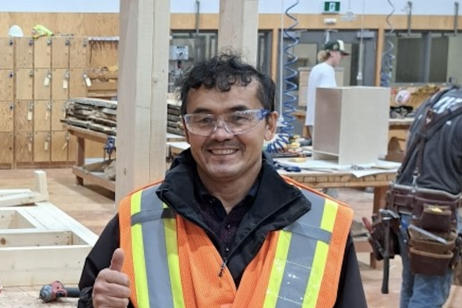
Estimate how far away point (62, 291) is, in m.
3.205
